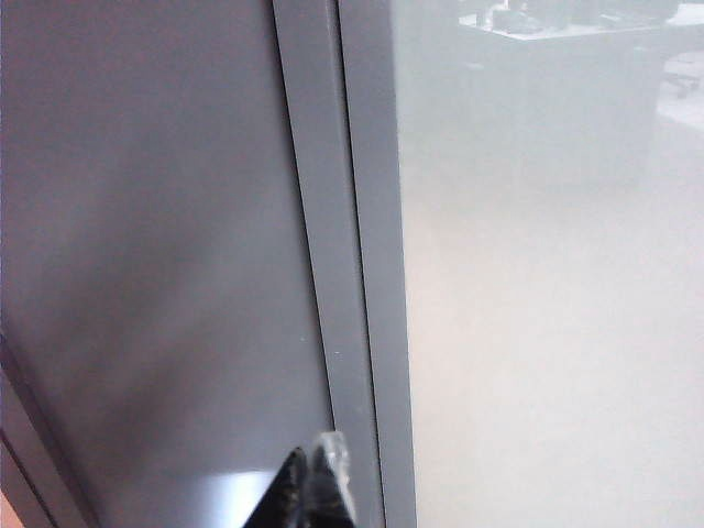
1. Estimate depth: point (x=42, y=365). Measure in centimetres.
Somewhere near 33 cm.
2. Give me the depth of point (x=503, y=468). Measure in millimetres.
Somewhere near 399 mm.
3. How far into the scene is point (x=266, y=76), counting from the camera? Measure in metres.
I'd say 0.25 m.
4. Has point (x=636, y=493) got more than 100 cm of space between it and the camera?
No
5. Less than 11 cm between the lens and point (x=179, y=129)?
No
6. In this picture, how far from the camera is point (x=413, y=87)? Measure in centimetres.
Close to 26 cm.
